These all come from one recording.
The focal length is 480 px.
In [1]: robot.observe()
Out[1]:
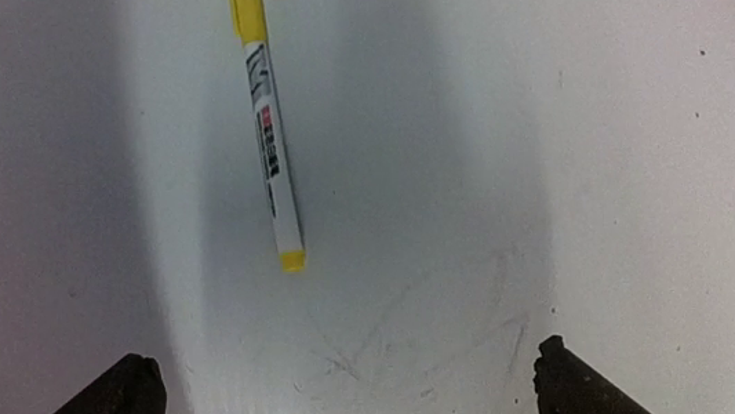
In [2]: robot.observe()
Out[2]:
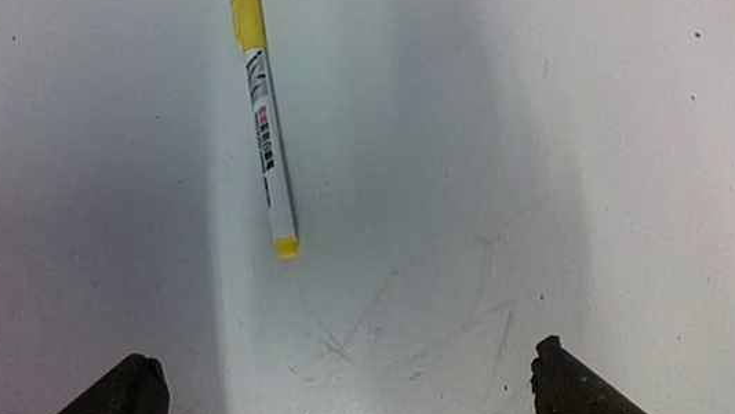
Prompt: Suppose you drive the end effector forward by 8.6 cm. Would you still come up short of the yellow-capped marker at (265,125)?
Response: Yes

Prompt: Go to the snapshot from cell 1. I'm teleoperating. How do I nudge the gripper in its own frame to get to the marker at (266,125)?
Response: 3.5 cm left, 0.6 cm up and 12.5 cm forward, gripper frame.

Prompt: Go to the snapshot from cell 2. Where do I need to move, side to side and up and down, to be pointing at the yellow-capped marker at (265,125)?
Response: Roughly 3.8 cm left and 0.0 cm up.

